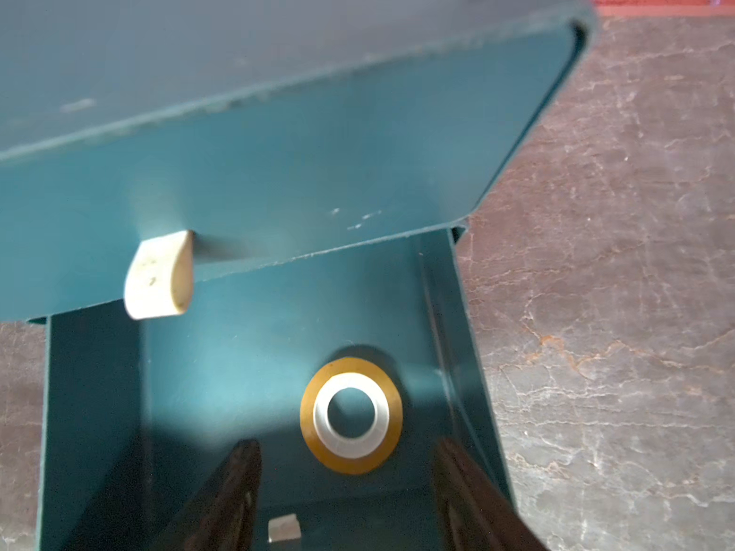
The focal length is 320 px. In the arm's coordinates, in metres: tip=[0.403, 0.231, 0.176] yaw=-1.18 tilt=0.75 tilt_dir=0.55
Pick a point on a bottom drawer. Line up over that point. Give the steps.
Bottom drawer: pixel (159, 390)
Where the gripper would land: (364, 420)
Offset right in the picture: about -0.121 m
Offset up in the picture: about 0.013 m
Picture right, in the arm's axes = (cos(yaw), sin(yaw)) = (cos(-1.18), sin(-1.18)) = (0.381, -0.925)
Picture up, in the arm's axes = (-sin(yaw), cos(yaw)) = (0.925, 0.381)
Move = offset right * picture right + offset up * picture up = -0.121 * (0.381, -0.925) + 0.013 * (0.925, 0.381) = (-0.034, 0.117) m
Goal = tip + move = (0.403, 0.231) + (-0.034, 0.117) = (0.369, 0.348) m
Distance to move = sqrt((-0.034)^2 + 0.117^2) = 0.122 m
Lined up to begin with (within 0.02 m)? 0.122 >= 0.02, so no
